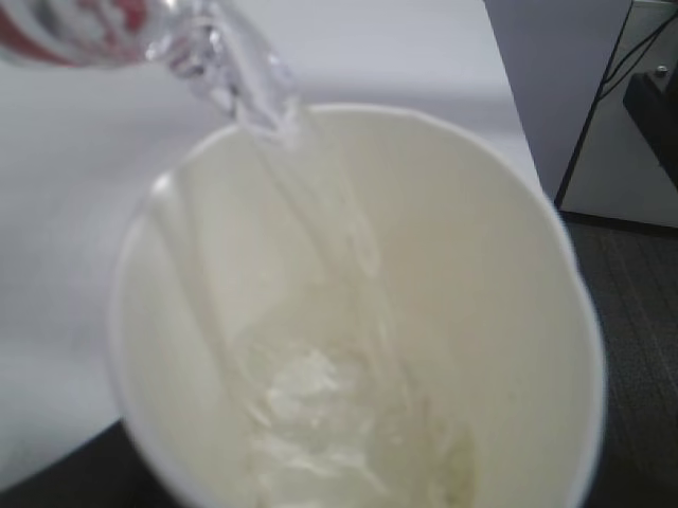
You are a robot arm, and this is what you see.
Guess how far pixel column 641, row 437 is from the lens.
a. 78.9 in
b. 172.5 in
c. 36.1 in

c.

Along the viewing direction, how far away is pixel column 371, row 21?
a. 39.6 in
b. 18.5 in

b.

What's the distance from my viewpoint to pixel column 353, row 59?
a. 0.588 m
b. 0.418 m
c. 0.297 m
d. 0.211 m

b.

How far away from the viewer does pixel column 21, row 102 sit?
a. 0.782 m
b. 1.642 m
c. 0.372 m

c.

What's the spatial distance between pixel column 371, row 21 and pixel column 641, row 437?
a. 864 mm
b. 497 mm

a.

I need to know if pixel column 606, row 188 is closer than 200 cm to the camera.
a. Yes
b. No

a.

